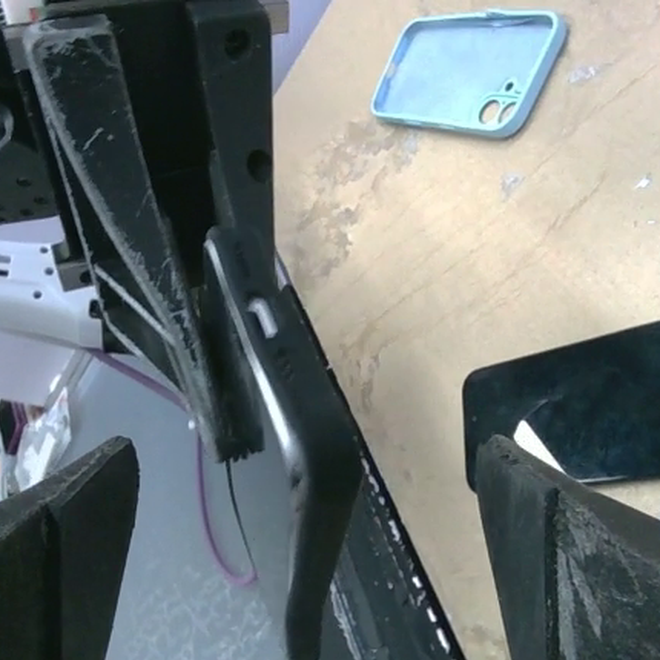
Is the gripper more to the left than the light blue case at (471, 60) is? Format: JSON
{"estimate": true}
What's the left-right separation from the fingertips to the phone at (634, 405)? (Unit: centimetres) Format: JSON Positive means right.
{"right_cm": 14.7}
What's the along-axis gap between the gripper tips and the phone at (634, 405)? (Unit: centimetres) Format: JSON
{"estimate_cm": 9.7}
